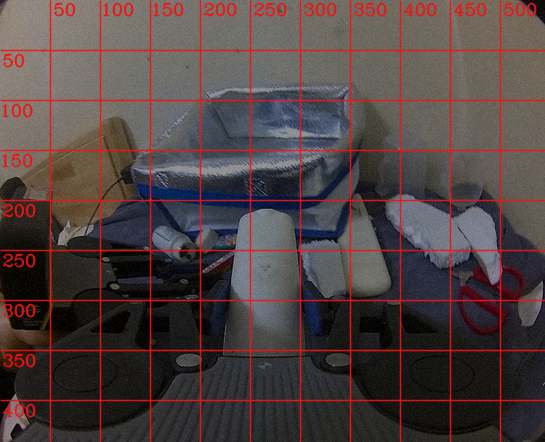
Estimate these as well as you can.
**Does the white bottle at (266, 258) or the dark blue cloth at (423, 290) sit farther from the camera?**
the dark blue cloth

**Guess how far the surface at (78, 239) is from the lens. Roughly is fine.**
roughly 180 mm

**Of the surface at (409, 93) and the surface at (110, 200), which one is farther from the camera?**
the surface at (110, 200)

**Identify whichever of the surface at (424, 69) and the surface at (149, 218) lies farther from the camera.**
the surface at (149, 218)

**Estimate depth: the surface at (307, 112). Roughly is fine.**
roughly 416 mm

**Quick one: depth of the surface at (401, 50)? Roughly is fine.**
roughly 319 mm

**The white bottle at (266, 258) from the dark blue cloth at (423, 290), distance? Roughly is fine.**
roughly 180 mm

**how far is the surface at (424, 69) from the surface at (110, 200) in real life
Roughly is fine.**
roughly 886 mm

